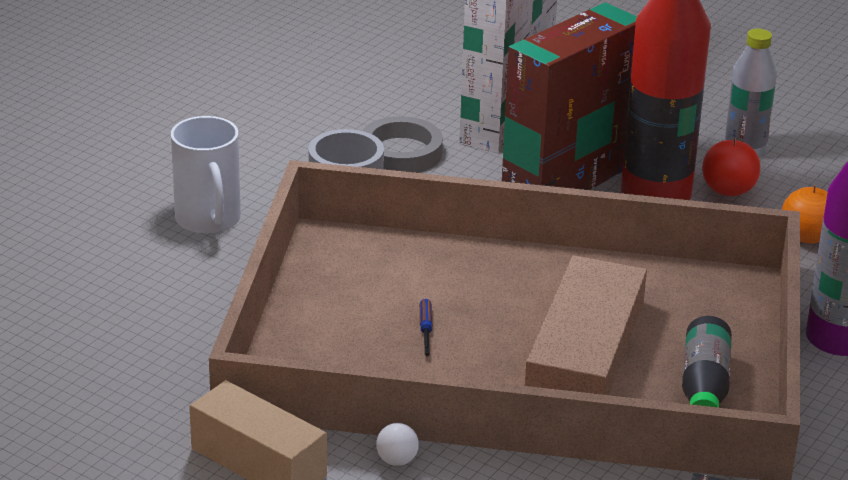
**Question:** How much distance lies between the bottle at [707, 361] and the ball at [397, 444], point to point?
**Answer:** The ball at [397, 444] lies at a distance from the bottle at [707, 361] of about 35 cm.

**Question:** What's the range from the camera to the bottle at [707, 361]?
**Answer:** Measured from the camera, the bottle at [707, 361] is 214 cm away.

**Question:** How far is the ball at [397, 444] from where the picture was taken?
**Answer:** The depth of the ball at [397, 444] is 204 cm.

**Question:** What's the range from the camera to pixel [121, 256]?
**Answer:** From the lens, pixel [121, 256] is about 237 cm away.

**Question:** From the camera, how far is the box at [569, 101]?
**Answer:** From the viewpoint of this photo, the box at [569, 101] is 241 cm away.

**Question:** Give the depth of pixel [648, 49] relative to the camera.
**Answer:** In camera coordinates, pixel [648, 49] has a depth of 238 cm.

